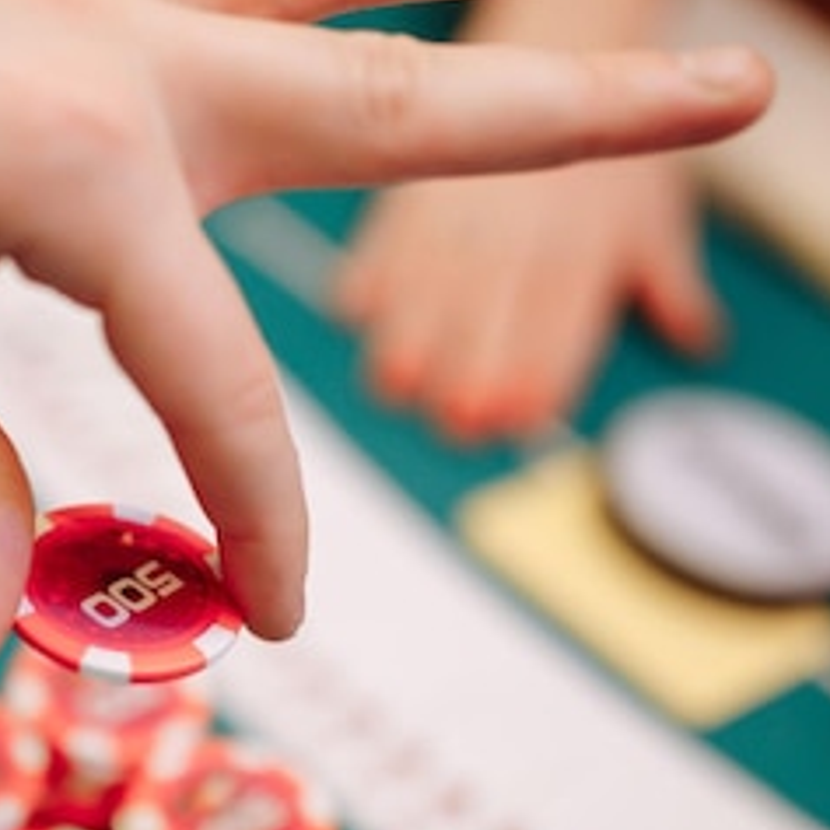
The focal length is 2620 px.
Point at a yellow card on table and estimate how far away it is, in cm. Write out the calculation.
Position in the image: (639, 597)
Endpoints: (467, 495), (789, 688)
Size in the image = √((789 − 467)² + (688 − 495)²) = 375 px
True size ≈ 8.4 cm
Distance = focal length × true size ÷ size in the image = 2620 × 8.4 ÷ 375 = 58.7 cm
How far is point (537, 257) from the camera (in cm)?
66.4
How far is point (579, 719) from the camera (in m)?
0.56
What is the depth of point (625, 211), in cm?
66.7
